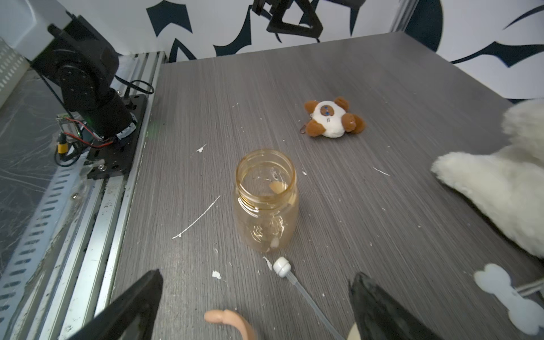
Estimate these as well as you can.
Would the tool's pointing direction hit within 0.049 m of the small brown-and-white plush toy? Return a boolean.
false
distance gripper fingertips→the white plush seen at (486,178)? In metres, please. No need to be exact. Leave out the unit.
0.29
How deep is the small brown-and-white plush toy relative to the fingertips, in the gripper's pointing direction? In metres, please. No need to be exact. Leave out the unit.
0.24
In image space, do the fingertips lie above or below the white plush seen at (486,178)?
below
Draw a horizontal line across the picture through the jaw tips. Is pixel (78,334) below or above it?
below
